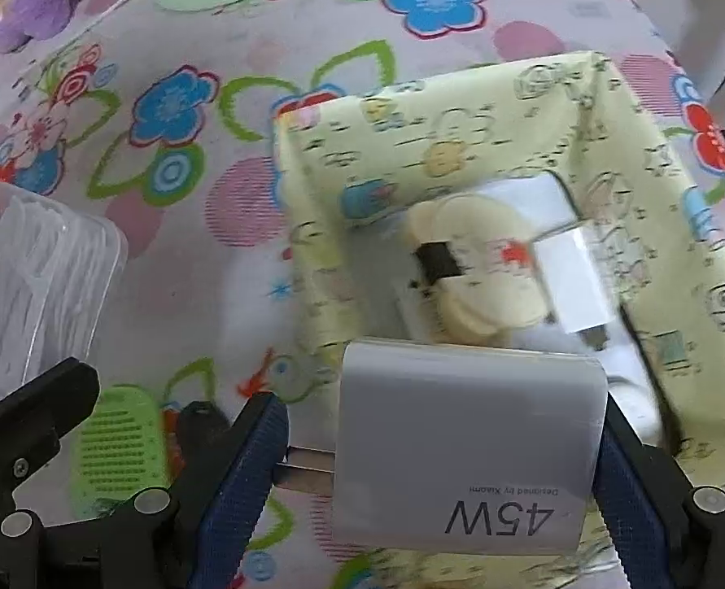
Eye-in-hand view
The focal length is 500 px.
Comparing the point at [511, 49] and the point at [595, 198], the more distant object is the point at [511, 49].
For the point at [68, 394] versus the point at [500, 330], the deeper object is the point at [500, 330].
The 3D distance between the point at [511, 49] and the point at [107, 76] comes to 13.5 in.
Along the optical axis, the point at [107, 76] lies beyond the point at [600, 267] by 6.8 in.
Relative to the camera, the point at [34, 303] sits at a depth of 4.7 in.
